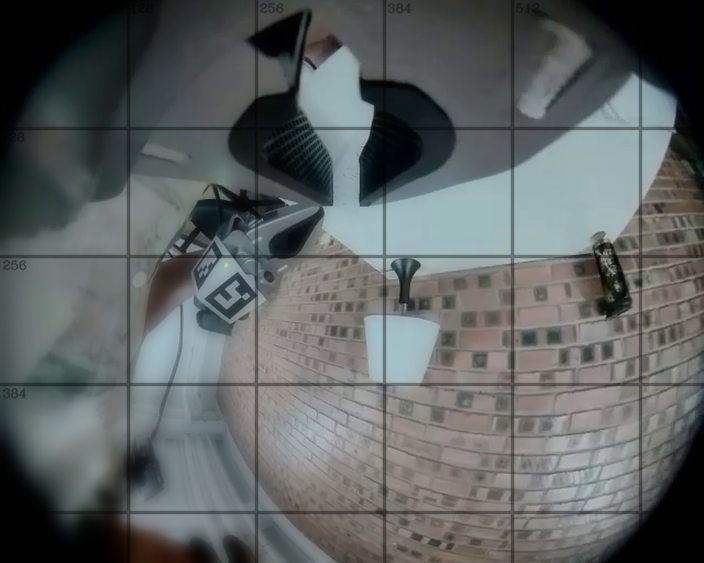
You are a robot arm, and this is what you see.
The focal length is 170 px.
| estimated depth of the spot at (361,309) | 70.6 centimeters. |
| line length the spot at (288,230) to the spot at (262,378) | 131.1 centimeters. |
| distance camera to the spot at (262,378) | 107.3 centimeters. |
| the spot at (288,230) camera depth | 20.1 centimeters. |
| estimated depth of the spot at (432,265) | 49.6 centimeters. |
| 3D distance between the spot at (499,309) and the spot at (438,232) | 29.6 centimeters. |
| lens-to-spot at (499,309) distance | 37.6 centimeters. |
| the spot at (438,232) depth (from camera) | 35.1 centimeters. |
